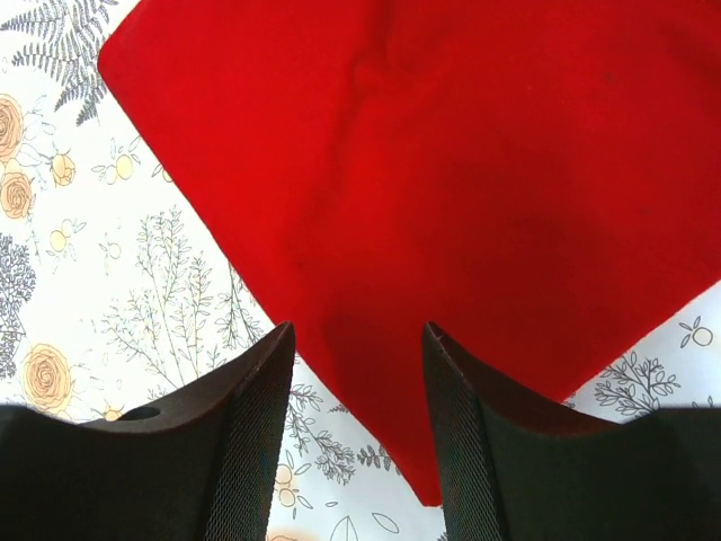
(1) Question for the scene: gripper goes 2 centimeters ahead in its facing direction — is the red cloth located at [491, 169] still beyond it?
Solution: Yes
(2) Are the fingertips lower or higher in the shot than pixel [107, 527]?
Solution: In the shot, the fingertips appear higher than pixel [107, 527].
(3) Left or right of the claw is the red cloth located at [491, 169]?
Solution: I'd say right.
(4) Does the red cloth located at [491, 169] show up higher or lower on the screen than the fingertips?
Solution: The red cloth located at [491, 169] is higher in the camera image.
